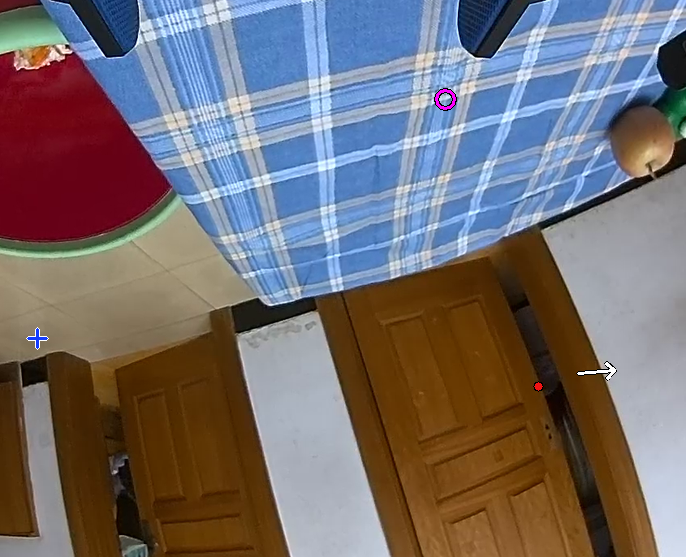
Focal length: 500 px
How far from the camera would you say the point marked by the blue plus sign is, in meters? Around 1.919 m.
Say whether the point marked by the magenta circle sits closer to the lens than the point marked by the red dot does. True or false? True.
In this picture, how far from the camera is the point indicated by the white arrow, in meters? Around 1.778 m.
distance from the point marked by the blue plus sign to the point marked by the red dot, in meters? Around 2.294 m.
